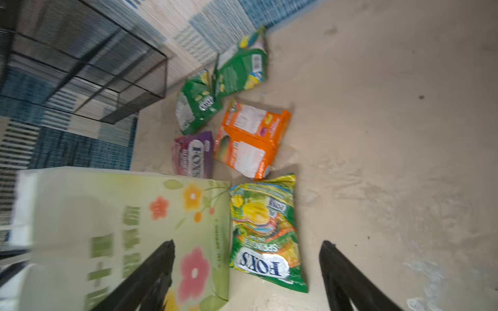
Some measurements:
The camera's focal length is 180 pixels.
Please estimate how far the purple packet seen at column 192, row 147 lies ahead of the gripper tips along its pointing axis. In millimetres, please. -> 302 millimetres
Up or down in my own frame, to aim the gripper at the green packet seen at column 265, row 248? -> Down
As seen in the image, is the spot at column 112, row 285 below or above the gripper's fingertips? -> Below
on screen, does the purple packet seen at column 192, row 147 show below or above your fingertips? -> Above
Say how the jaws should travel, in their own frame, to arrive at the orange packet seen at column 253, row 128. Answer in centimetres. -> 1.7 centimetres to the right; 2.5 centimetres down; 25.9 centimetres forward
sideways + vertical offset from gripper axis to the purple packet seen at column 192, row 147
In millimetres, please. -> 117 millimetres to the left; 80 millimetres down
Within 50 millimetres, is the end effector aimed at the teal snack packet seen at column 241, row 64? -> Nope
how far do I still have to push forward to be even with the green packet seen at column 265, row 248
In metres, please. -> 0.117 metres
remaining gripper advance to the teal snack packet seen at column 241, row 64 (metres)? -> 0.366 metres
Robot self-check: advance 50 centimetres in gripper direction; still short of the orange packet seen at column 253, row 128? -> Nope
